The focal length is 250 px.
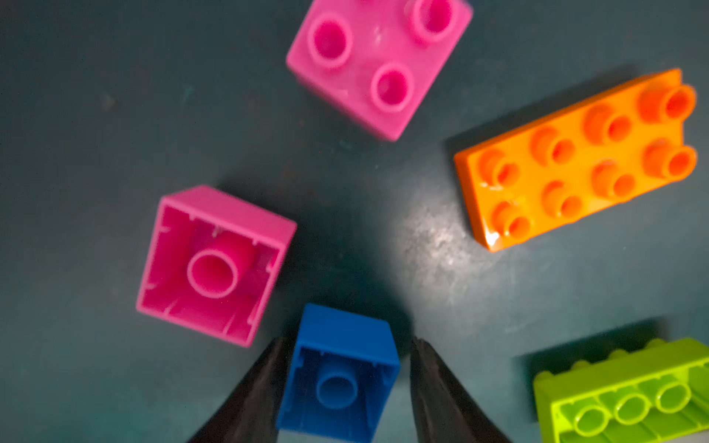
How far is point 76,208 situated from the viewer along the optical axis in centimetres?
8.0

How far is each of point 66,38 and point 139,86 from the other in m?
0.021

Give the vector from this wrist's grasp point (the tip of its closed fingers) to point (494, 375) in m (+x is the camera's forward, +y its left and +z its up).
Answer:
(0.006, -0.059, -0.011)

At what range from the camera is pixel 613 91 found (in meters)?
0.074

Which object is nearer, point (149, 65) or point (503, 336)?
point (149, 65)

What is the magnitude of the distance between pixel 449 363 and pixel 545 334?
0.039 metres

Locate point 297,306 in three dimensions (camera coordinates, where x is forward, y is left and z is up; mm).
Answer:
(90, 19, -31)

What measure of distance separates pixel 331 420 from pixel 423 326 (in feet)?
0.142

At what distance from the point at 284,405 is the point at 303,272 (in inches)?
1.45

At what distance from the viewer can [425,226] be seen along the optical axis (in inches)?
3.32

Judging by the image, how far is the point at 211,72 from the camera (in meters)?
0.072

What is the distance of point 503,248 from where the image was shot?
7.9 centimetres

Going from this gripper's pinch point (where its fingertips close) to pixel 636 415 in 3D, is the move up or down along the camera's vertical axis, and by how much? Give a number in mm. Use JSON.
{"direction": "down", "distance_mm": 20}

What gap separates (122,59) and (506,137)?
114mm

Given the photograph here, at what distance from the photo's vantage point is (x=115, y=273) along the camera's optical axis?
0.085 meters

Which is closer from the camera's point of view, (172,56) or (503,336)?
(172,56)

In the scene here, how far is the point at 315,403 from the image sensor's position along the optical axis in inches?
3.29

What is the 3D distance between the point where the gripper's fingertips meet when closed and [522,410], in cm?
8.0

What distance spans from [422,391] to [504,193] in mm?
64

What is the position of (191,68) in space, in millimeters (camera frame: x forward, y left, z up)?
(72, 46, 40)

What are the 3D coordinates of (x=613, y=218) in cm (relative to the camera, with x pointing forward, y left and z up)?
(8.6, -9.2, -0.1)

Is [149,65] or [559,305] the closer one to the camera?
[149,65]

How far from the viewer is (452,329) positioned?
0.309 feet

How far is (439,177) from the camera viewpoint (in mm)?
81

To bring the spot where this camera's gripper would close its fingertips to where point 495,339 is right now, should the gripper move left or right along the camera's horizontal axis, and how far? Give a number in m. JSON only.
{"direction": "right", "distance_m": 0.056}
